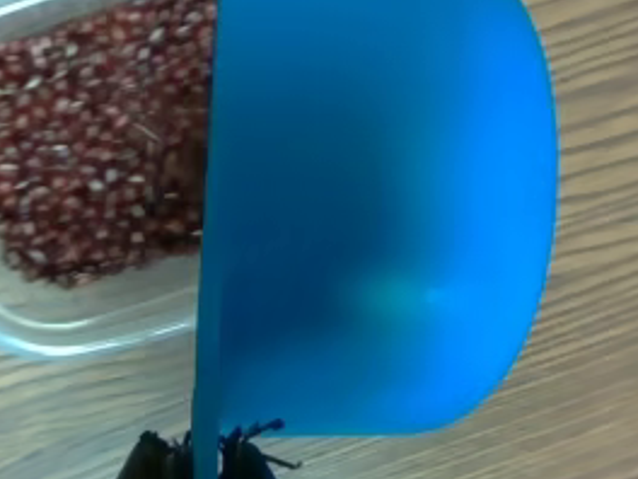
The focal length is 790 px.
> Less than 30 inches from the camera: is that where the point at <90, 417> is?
Yes
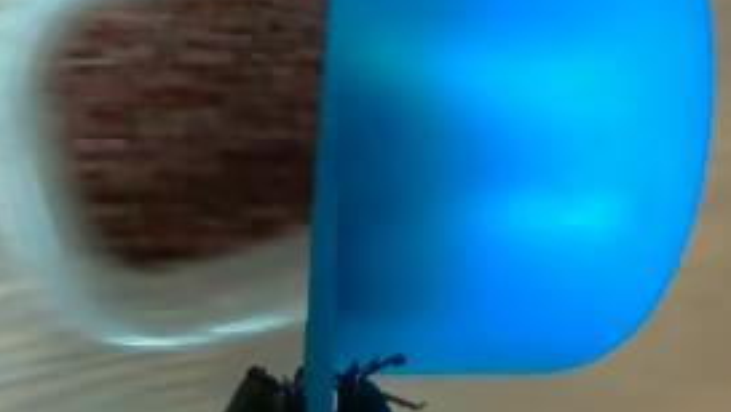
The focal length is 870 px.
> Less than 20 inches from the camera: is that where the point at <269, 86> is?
Yes
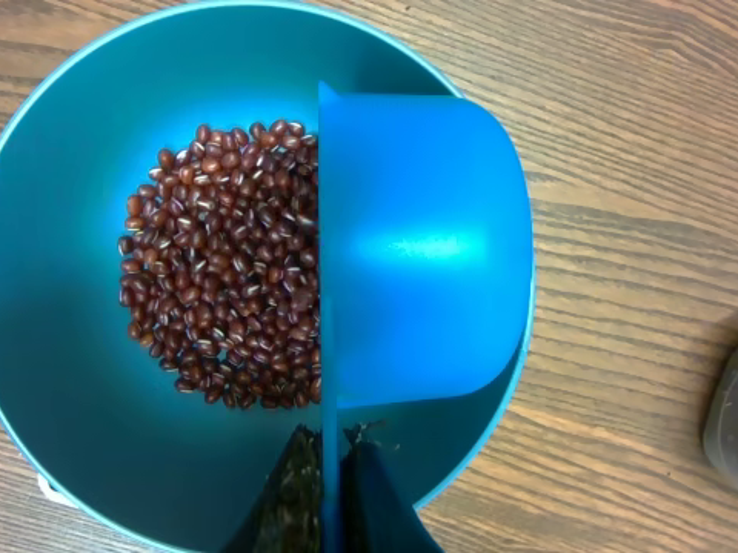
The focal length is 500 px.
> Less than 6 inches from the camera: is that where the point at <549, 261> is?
No
